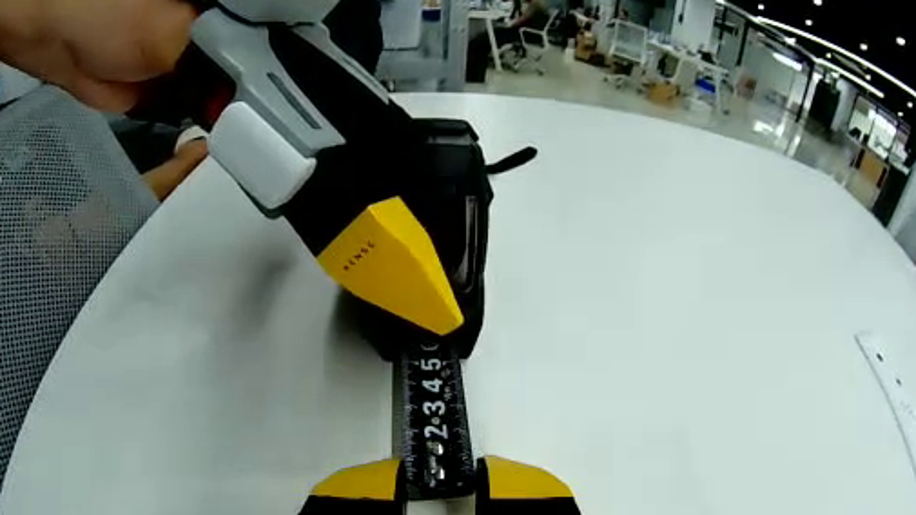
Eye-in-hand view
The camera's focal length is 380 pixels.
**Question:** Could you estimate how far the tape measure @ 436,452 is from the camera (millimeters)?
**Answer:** approx. 112mm

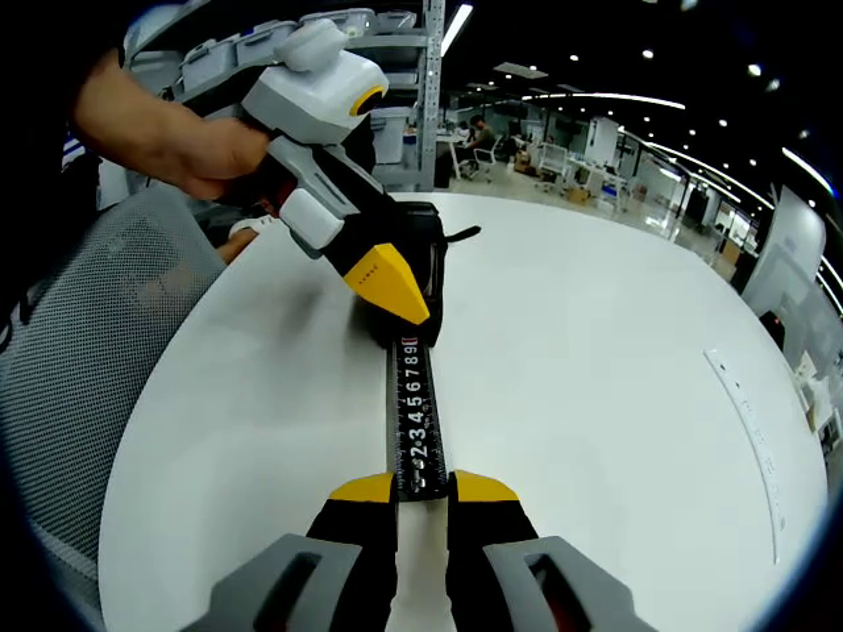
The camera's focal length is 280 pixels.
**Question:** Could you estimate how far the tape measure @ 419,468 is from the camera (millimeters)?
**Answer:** approx. 113mm

